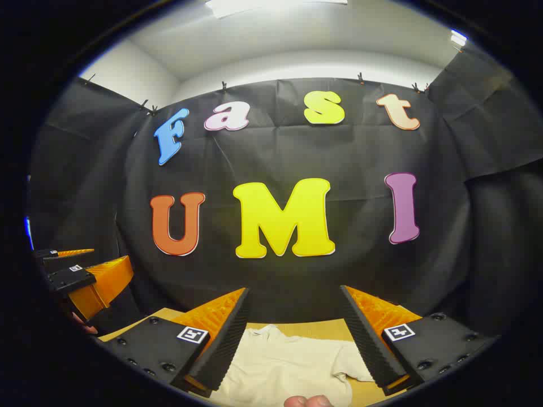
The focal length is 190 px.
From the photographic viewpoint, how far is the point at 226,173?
0.705m

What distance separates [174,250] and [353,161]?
84.9 centimetres

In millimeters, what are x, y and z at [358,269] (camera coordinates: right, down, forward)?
(302, 269, 549)

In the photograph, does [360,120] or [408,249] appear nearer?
[408,249]

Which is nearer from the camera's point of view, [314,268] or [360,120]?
[314,268]

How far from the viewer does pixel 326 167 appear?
2.126 ft

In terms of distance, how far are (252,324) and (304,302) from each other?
0.243 meters

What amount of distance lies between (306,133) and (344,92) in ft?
1.299

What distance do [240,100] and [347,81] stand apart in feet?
2.024

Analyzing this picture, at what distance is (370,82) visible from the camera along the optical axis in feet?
2.361

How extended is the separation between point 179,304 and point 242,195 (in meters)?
0.651

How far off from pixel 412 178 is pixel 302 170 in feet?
1.483

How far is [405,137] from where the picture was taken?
60.2 centimetres

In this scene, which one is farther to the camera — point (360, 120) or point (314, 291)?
point (360, 120)

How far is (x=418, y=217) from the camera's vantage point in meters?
0.528

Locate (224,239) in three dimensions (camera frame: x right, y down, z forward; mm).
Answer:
(-177, 153, 652)

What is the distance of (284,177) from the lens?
0.667m

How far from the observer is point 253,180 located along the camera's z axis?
2.246 feet

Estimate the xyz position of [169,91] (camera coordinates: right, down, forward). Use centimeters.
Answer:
(-73.0, -85.9, 86.4)

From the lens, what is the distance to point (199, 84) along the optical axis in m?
0.867

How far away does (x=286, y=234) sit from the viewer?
24.28 inches
